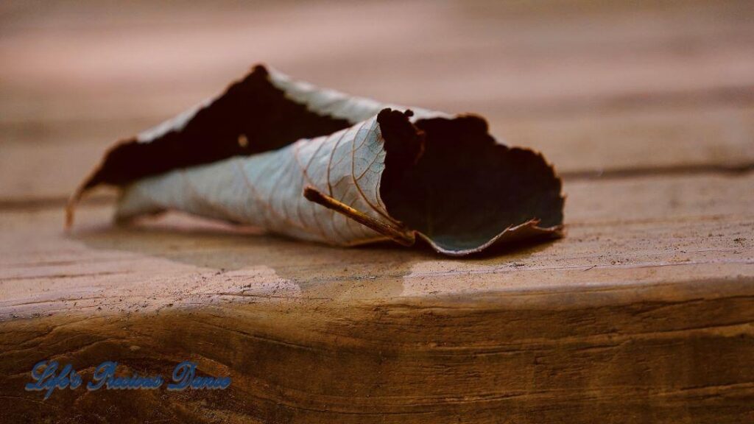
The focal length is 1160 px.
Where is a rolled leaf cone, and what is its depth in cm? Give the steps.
Location: (334, 171)
Opposite edges: (107, 152), (560, 190)
Apparent size = sqrt((560 - 107)**2 + (190 - 152)**2) = 455 px
Real size ~ 7.3 cm
Depth = focal length * real size / apparent size = 1160 * 7.3 / 455 = 18.6 cm
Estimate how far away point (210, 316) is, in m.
0.159
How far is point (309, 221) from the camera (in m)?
0.182
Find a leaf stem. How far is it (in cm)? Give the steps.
Location: (360, 217)
Opposite edges: (304, 190), (414, 242)
Apparent size = sqrt((414 - 304)**2 + (242 - 190)**2) = 122 px
Real size ~ 1.8 cm
Depth = focal length * real size / apparent size = 1160 * 1.8 / 122 = 17.1 cm
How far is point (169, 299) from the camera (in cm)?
16.2
